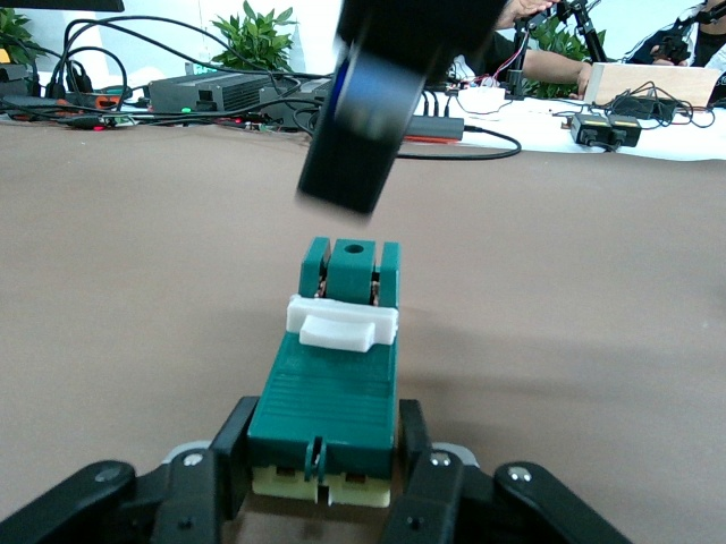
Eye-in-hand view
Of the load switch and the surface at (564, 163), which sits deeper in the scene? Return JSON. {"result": "surface at (564, 163)"}
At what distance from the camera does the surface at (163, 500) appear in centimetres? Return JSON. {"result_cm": 9.3}
